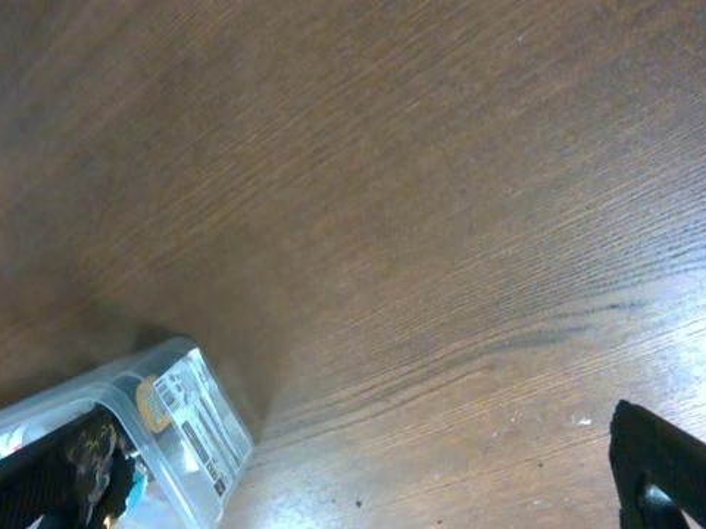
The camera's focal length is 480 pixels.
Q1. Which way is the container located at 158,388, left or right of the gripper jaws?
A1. left

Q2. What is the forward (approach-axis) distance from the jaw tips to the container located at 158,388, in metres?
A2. around 0.158m

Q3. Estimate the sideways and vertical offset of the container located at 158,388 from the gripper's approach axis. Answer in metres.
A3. left by 0.114m, down by 0.118m

